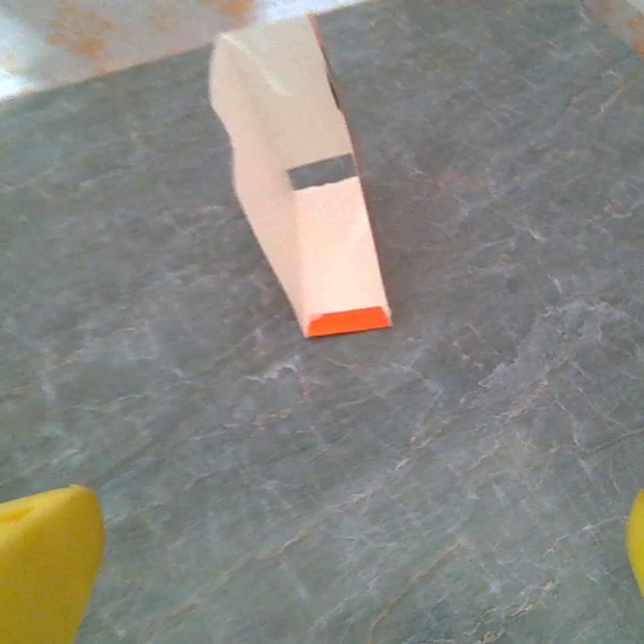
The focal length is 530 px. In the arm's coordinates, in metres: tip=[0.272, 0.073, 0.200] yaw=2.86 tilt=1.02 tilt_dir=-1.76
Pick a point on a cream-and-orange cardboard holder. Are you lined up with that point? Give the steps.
Cream-and-orange cardboard holder: pixel (273, 99)
Going straight down, the gripper lands at: (421, 595)
Error right in the picture ≈ -0.071 m
Error up in the picture ≈ 0.263 m
Picture right, in the arm's axes = (cos(yaw), sin(yaw)) = (cos(2.86), sin(2.86)) = (-0.961, 0.278)
Picture up, in the arm's axes = (-sin(yaw), cos(yaw)) = (-0.278, -0.961)
Move = error right × picture right + error up × picture up = -0.071 × (-0.961, 0.278) + 0.263 × (-0.278, -0.961) = (-0.005, -0.272) m
Goal = tip + move = (0.272, 0.073) + (-0.005, -0.272) = (0.267, -0.199) m
Length of the move = √((-0.005)² + (-0.272)²) = 0.272 m
Lined up (within 0.02 m)? 0.272 ≥ 0.02, so no
